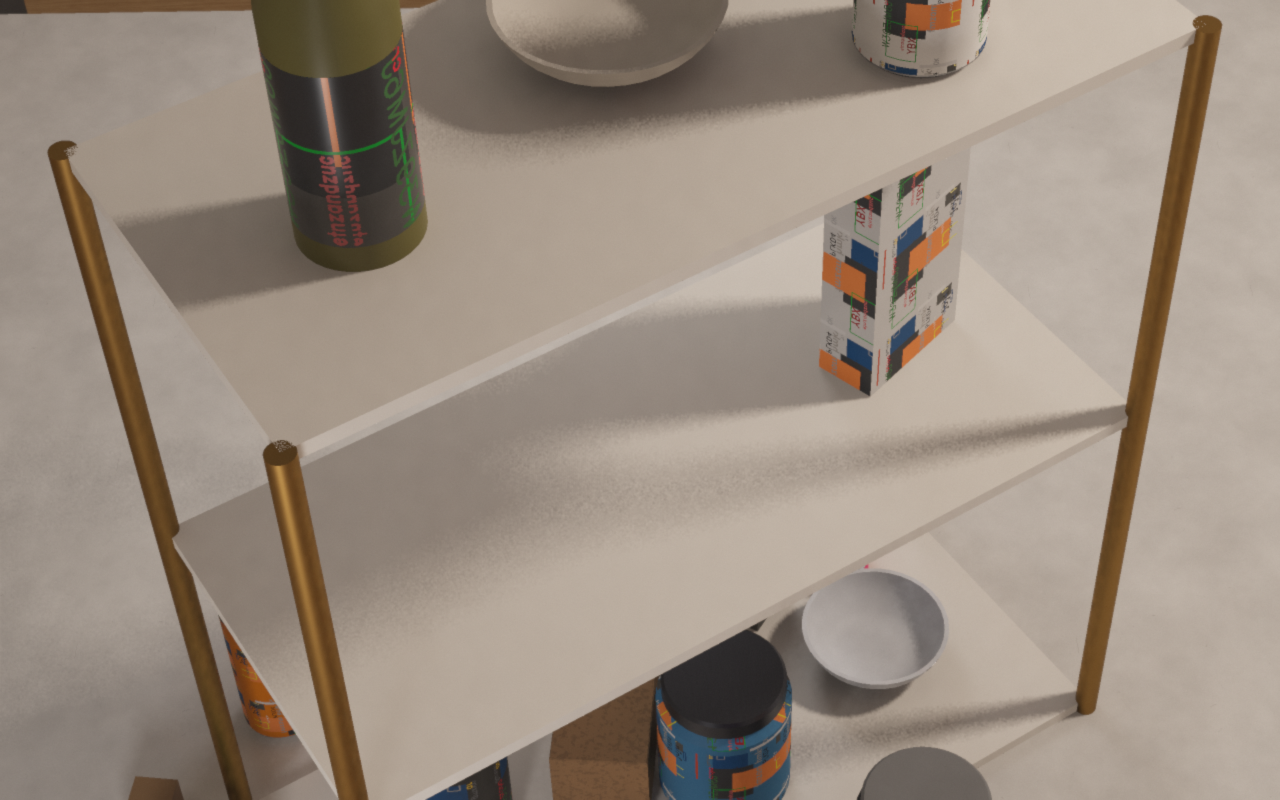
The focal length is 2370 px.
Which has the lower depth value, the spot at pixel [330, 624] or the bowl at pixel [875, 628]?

the spot at pixel [330, 624]

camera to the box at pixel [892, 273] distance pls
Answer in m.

roughly 1.33m

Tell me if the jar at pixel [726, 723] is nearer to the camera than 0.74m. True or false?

false

